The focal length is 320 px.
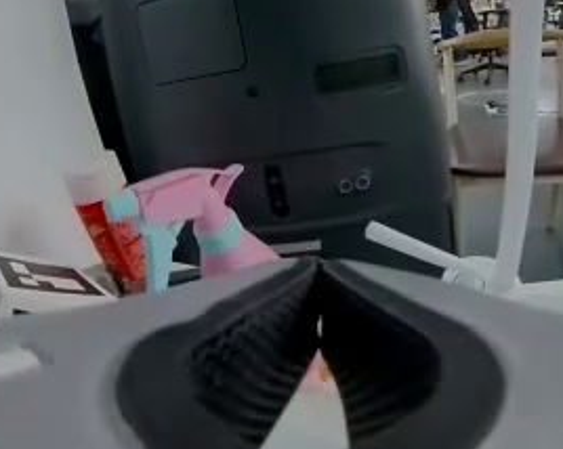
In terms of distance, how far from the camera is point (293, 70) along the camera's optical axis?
380 millimetres

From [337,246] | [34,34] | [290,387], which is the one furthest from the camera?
[337,246]

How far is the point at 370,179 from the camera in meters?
0.46

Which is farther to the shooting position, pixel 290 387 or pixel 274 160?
pixel 274 160

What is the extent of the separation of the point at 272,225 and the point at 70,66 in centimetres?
38.8

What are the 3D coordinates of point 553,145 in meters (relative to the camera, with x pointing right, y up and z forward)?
(0.697, 0.149, 0.640)

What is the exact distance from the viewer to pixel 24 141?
1.123 feet

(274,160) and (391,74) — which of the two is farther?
(274,160)

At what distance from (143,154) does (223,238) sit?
370 millimetres

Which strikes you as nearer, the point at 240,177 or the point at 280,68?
the point at 280,68

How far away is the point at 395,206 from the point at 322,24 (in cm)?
29.6

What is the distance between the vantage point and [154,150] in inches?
19.39

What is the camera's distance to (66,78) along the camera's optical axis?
37.3 centimetres

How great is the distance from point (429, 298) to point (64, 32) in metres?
0.52

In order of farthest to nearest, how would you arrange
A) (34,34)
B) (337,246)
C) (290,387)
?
(337,246) > (34,34) > (290,387)

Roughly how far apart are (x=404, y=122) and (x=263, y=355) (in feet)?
1.33

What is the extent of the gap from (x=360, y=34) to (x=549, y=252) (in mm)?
979

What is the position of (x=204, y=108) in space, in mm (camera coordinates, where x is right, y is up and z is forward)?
(-113, 160, 428)

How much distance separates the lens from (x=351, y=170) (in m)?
0.45

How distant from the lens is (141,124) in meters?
0.47

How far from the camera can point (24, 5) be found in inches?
11.19

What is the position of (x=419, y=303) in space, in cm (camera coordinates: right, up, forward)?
(3.5, -2.2, 8.4)

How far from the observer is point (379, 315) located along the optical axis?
0.09 metres
